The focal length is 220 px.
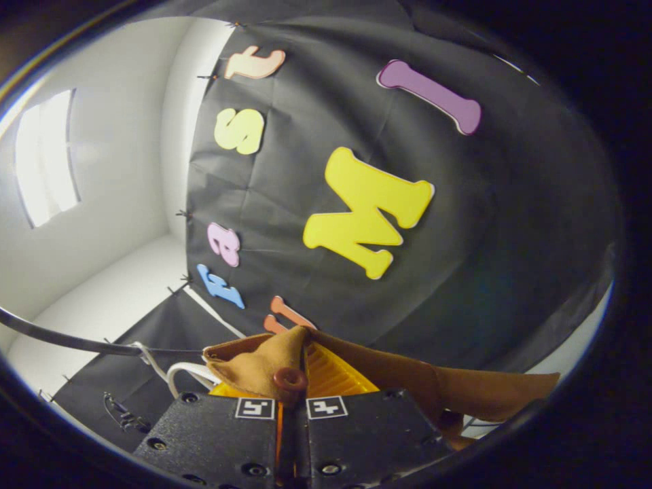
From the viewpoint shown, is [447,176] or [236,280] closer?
[447,176]

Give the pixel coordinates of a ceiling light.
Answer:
(45, 157)

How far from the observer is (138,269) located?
5.131ft

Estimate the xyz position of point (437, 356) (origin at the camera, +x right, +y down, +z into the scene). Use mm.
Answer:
(418, 436, 602)

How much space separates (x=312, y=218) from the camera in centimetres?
64.2

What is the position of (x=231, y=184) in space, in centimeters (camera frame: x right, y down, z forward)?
(-37.5, -28.1, 78.9)

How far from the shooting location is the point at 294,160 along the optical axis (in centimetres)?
61.7

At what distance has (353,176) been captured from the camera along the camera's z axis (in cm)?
53.3

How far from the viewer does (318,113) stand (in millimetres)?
508

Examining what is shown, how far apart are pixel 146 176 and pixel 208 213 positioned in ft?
4.626

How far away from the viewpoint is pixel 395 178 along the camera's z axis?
486mm

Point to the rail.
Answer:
(58,336)

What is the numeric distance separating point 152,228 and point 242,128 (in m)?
2.004

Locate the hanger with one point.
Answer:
[181,371]

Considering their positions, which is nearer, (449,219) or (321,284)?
(449,219)

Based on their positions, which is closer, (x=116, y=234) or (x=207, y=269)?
(x=207, y=269)

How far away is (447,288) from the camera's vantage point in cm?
53.2

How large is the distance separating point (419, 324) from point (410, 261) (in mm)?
245

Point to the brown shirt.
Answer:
[262, 363]

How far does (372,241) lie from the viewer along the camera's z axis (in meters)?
0.575

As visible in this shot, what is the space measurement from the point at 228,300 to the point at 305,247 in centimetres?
71.4
